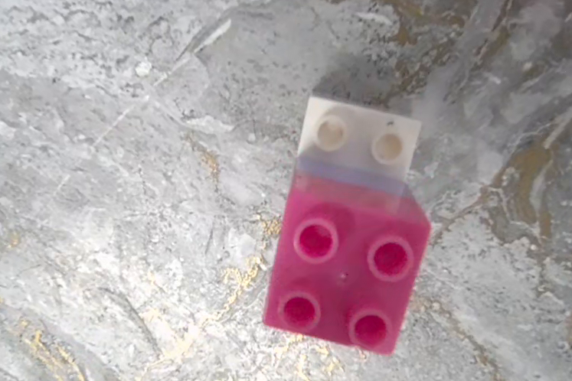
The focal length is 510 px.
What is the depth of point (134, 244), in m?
0.180
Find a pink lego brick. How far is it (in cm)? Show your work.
Pixel: (356, 234)
Opposite edges: (278, 245), (416, 277)
Size in the image = sqrt((416 - 278)^2 + (277 - 245)^2) = 142 px
True size: about 3.1 cm
Depth = focal length * true size / size in the image = 510 * 3.1 / 142 = 11.1 cm
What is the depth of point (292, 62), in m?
0.156
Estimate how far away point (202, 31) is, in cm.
15.6
